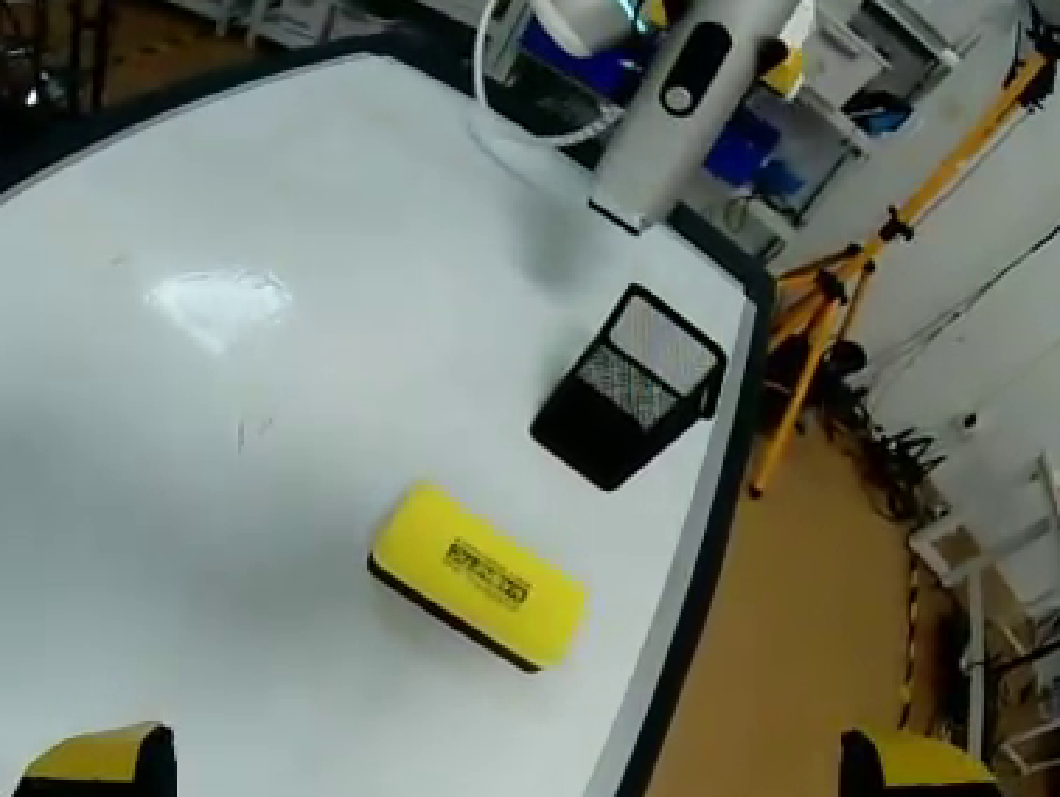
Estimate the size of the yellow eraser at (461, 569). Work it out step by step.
Actual size ≈ 11.2 cm
Edges: (391, 522), (571, 642)
Size in the image = √((571 - 391)² + (642 - 522)²) = 216 px
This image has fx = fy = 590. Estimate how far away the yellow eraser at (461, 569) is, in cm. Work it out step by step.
Depth = focal length · actual size / size in the image = 590 · 11.2 / 216 = 30.6 cm
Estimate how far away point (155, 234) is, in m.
0.336
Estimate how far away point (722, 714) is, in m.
1.301
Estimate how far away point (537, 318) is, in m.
0.450
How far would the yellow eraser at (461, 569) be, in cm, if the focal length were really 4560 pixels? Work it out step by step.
Depth = focal length · actual size / size in the image = 4560 · 11.2 / 216 = 236.4 cm
